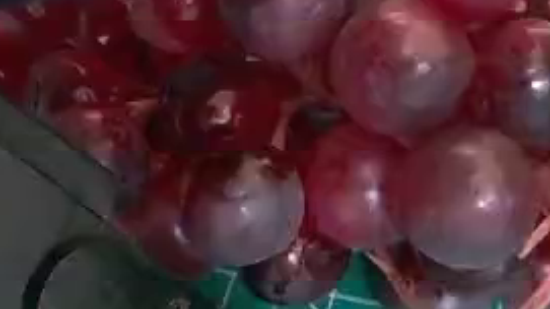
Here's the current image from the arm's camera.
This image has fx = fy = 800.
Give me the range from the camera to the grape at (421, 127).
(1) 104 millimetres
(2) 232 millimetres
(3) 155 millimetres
(1) 104 millimetres
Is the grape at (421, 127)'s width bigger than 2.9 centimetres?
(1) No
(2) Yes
(1) No
